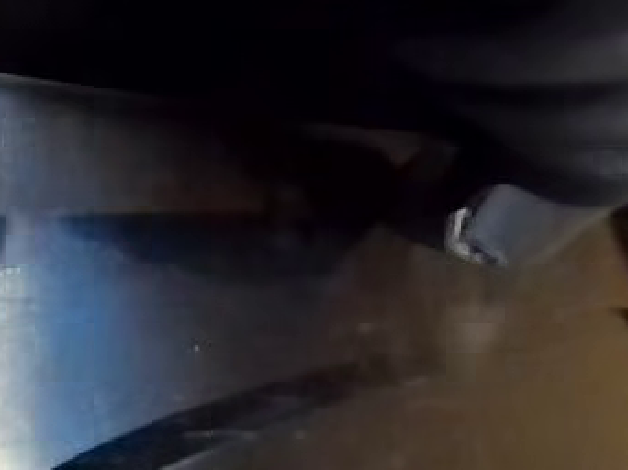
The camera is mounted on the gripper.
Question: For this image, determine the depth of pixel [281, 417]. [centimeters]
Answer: 10.7

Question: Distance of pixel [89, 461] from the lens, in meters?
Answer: 0.085

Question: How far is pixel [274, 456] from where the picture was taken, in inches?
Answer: 4.1

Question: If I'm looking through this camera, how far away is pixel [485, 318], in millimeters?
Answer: 152

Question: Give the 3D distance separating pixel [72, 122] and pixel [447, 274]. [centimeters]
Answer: 9.5

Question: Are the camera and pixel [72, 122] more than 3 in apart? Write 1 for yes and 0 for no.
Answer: 1

